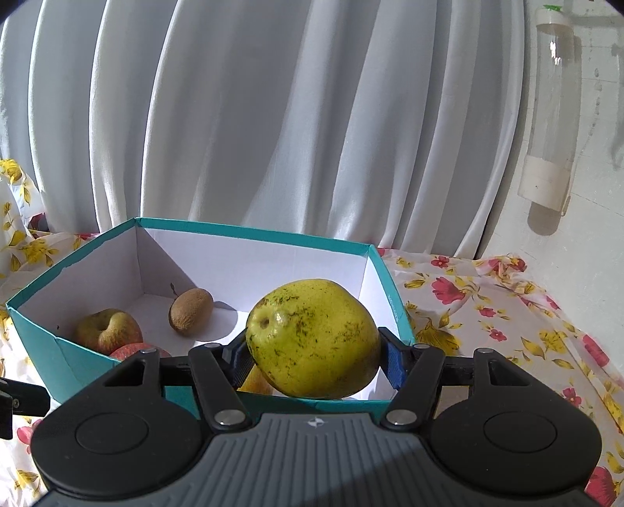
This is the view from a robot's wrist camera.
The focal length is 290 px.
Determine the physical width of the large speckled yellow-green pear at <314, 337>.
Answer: 4.7 centimetres
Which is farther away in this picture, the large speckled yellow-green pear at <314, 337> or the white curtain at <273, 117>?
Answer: The white curtain
